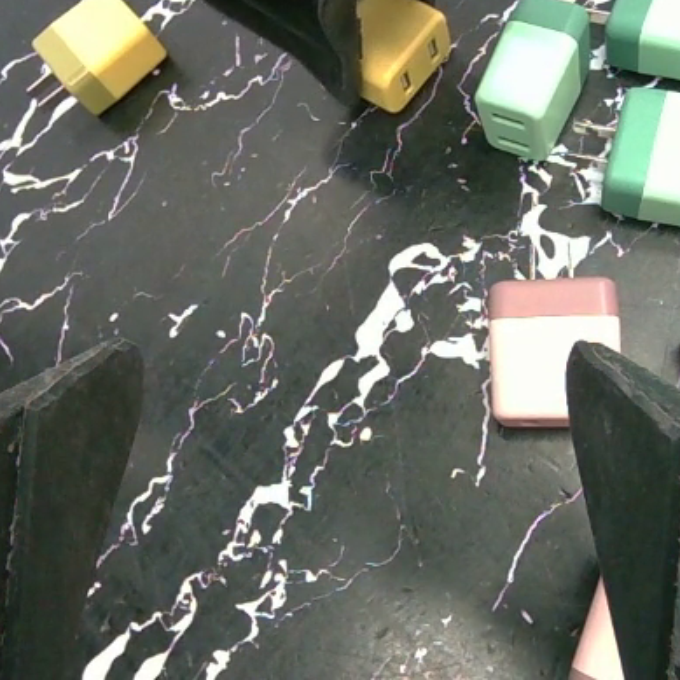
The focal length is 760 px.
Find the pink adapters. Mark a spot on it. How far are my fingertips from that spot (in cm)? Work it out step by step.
Where the fingertips would meet: pixel (349, 358), depth ≈ 14.9 cm
Pink adapters: pixel (549, 348), depth ≈ 24.0 cm
Forward = object depth − fingertip depth = 24.0 − 14.9 = 9.1 cm
Right of the fingertips ≈ 5.8 cm
Down from the fingertips ≈ 0.8 cm
Straight-line distance = √(forward² + right² + down²) = √(9.1² + 5.8² + 0.8²) = 10.8 cm
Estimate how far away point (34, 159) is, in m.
0.35
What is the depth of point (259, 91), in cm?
33.6
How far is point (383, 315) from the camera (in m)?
0.29
